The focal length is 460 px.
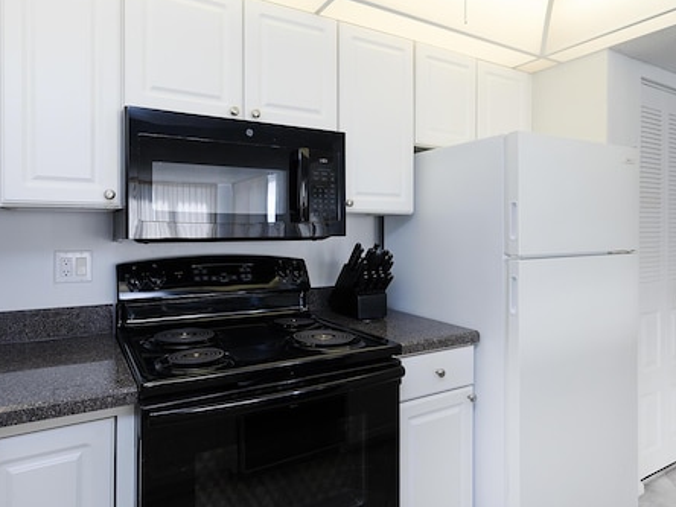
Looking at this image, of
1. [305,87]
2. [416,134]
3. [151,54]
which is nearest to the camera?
[151,54]

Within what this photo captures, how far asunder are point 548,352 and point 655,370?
49.0 inches

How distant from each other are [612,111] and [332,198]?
57.8 inches

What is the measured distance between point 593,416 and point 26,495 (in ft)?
6.40

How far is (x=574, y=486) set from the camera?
74.4 inches

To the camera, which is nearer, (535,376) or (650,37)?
(535,376)

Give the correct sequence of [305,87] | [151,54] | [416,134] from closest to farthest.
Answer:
[151,54] < [305,87] < [416,134]

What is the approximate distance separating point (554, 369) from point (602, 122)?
1.22 m

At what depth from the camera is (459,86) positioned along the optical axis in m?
2.20

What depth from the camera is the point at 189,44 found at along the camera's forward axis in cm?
148

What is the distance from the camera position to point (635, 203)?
6.71 ft

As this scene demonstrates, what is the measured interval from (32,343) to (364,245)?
1.47m

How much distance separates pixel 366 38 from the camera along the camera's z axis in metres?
1.88

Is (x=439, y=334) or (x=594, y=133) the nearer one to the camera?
(x=439, y=334)

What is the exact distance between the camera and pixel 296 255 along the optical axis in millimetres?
2084

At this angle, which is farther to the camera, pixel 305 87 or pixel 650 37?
pixel 650 37

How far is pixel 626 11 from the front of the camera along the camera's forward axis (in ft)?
6.66

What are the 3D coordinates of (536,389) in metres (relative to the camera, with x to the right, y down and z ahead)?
(0.71, 0.48, 1.74)

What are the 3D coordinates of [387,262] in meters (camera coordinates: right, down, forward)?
(0.20, 0.03, 1.98)

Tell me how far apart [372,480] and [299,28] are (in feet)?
5.30

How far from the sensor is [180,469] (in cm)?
115

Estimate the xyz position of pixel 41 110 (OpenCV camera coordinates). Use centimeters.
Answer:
(-89, -43, 127)

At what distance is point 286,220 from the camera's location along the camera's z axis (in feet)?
5.54
